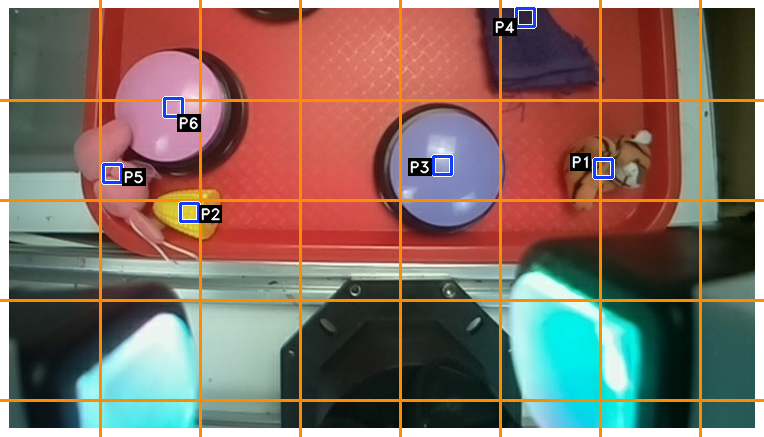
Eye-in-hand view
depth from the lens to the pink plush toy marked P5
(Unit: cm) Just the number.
26.1

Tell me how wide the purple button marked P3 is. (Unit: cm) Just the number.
7.9

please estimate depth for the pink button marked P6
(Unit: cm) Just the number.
26.3

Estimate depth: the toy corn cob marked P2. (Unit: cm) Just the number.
26.7

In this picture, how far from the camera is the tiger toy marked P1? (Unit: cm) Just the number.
26.3

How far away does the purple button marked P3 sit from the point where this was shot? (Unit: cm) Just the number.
26.0

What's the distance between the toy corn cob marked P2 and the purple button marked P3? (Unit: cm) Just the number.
15.9

